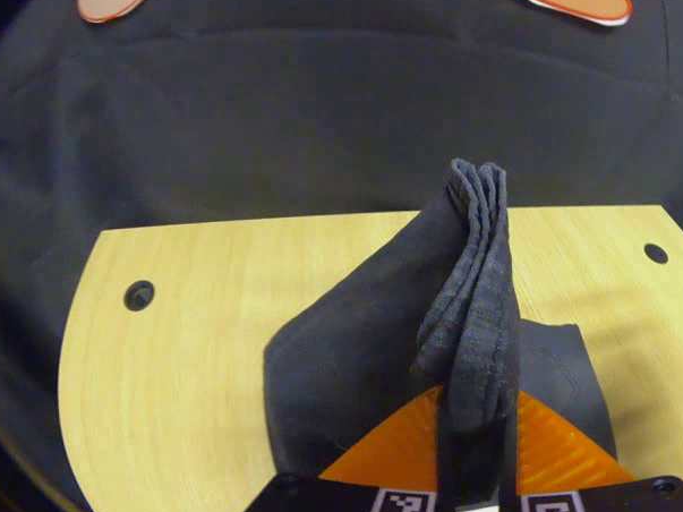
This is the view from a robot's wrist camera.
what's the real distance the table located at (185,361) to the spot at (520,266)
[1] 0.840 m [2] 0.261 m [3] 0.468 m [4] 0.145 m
[3] 0.468 m
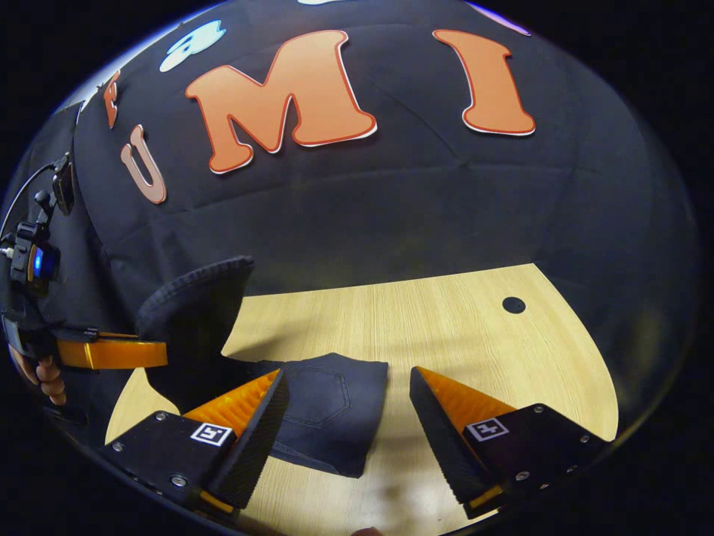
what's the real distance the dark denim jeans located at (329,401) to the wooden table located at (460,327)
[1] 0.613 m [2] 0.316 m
[2] 0.316 m
